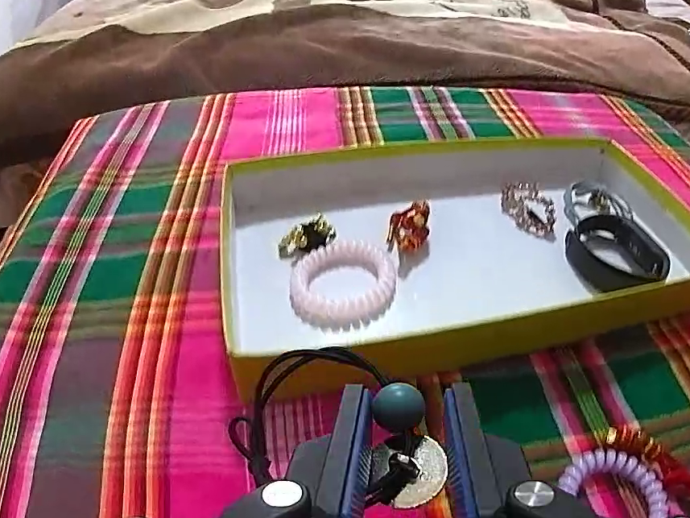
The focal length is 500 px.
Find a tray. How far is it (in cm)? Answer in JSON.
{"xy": [489, 290], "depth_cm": 26.2}
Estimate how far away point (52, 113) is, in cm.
58.5
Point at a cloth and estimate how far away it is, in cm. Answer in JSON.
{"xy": [87, 403], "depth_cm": 18.5}
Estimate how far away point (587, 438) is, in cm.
20.0
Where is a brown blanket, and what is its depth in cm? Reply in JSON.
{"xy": [190, 24], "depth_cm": 74.3}
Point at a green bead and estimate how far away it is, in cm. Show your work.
Position in the image: (396, 406)
Endpoints: (380, 388), (416, 425)
Size in pixels = sqrt((416 - 380)^2 + (425 - 388)^2) = 52 px
Actual size: about 1.3 cm
Depth = focal length * actual size / size in pixels = 500 * 1.3 / 52 = 12.5 cm
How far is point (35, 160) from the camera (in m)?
0.617
